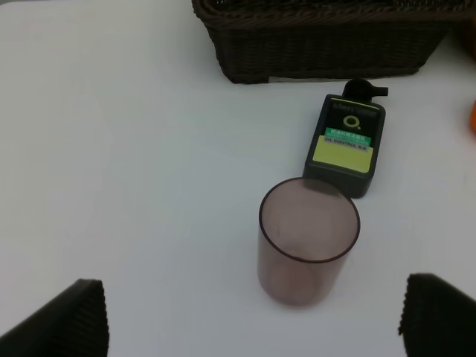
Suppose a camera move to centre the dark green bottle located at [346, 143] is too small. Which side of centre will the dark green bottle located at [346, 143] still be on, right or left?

right

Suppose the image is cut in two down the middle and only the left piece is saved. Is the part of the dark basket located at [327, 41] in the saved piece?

no

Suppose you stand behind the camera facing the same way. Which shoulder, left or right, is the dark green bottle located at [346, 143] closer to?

right

